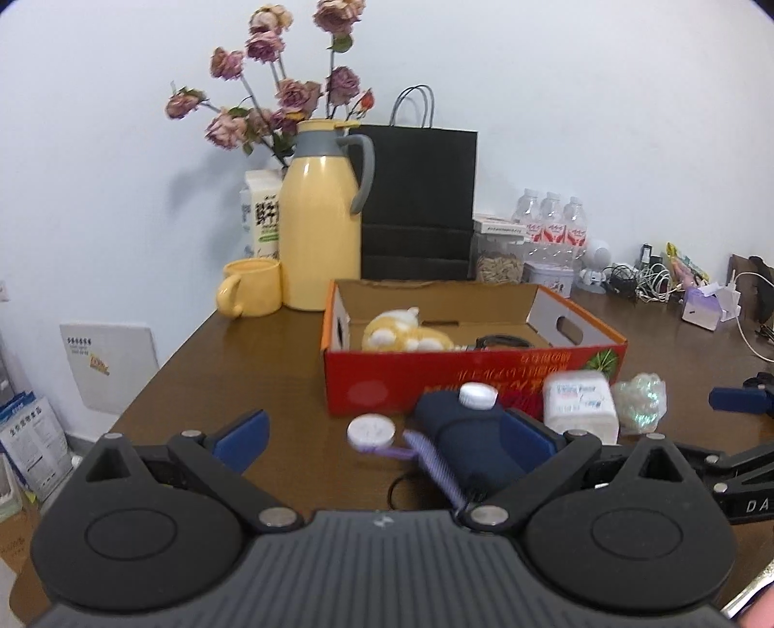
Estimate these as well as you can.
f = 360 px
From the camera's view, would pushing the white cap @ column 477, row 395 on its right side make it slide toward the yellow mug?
yes
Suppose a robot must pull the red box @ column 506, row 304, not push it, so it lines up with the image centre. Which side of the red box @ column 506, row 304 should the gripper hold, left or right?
left
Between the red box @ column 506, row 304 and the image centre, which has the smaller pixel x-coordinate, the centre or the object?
the centre
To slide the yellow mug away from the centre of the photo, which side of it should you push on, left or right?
right
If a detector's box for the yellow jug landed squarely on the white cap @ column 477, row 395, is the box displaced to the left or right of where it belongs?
right
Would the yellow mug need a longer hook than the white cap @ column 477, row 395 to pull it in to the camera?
yes
